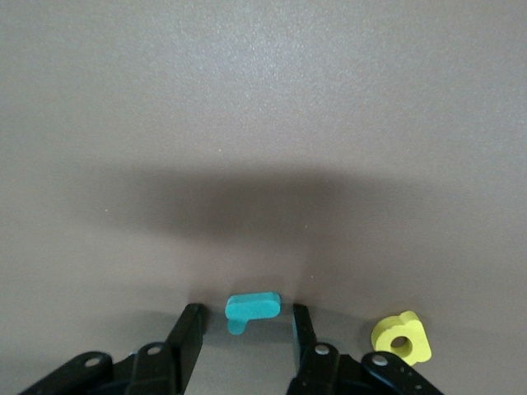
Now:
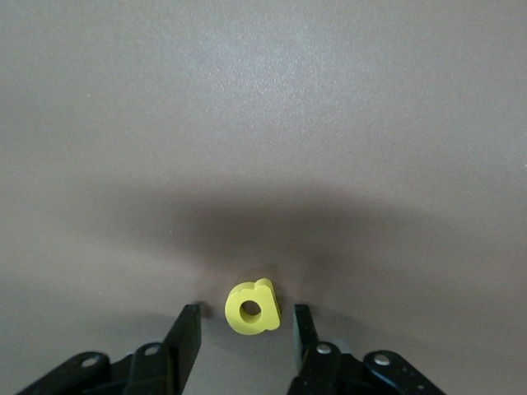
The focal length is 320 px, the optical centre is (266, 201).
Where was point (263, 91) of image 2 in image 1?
[402, 125]
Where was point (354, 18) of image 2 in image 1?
[499, 35]
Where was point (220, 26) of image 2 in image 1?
[354, 62]
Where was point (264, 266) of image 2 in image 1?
[407, 299]
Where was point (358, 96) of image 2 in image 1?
[503, 118]
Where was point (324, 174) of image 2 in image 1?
[467, 202]
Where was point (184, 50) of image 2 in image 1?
[317, 91]
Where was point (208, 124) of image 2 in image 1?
[346, 165]
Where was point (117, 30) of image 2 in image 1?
[244, 78]
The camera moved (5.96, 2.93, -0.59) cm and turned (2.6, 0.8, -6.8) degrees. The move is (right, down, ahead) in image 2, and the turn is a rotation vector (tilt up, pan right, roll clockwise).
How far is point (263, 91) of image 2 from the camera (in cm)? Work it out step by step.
In image 1: (402, 125)
Lens distortion: small
With the camera's turn undone = (402, 125) rotated by (-2.6, -0.8, 6.8) degrees = (403, 157)
Shift in x = 403 - 263 = 140 px
Pixels from centre = 403 - 266 = 137 px
Depth = (focal length * move right - pixels from centre * move ahead) / shift = (320 * 5.96 - 137 * (-0.59)) / 140 = (1907.2 - (-80.83)) / 140 = 1988.03 / 140 = 14.2 cm
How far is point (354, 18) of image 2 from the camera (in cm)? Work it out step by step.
In image 1: (499, 35)
Lens distortion: small
With the camera's turn undone = (499, 35) rotated by (-2.6, -0.8, 6.8) degrees = (504, 82)
Shift in x = 504 - 354 = 150 px
Pixels from centre = 504 - 266 = 238 px
Depth = (focal length * move right - pixels from centre * move ahead) / shift = (320 * 5.96 - 238 * (-0.59)) / 150 = (1907.2 - (-140.42)) / 150 = 2047.62 / 150 = 13.7 cm
